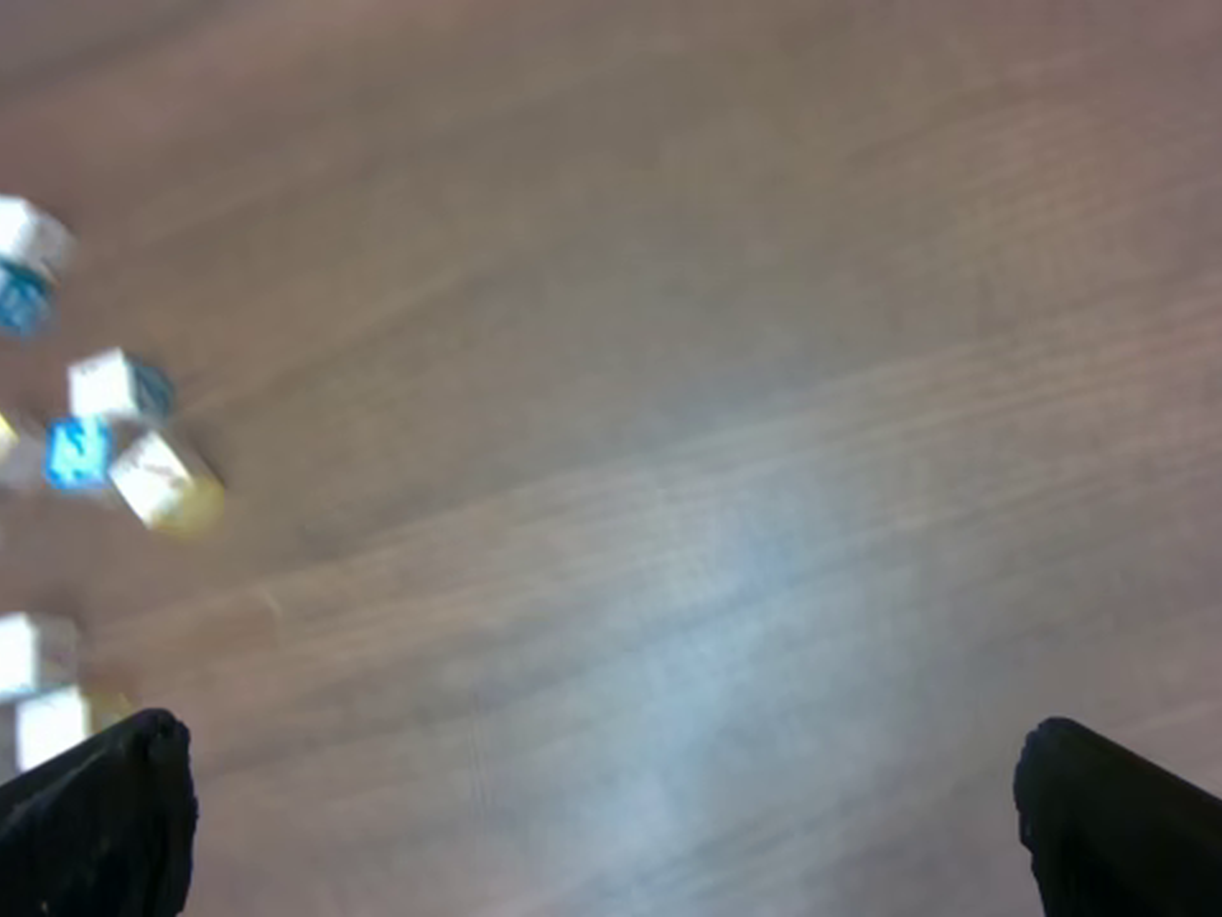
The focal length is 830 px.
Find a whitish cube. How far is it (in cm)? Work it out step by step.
Pixel: (118, 390)
Opposite edges: (120, 350), (120, 419)
Apparent size = 419 − 350 = 69 px
Actual size ≈ 3.5 cm
Distance = focal length × actual size / apparent size = 830 × 3.5 / 69 = 42.1 cm
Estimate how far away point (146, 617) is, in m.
0.396
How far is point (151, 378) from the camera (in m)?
0.421
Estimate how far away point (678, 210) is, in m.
0.406
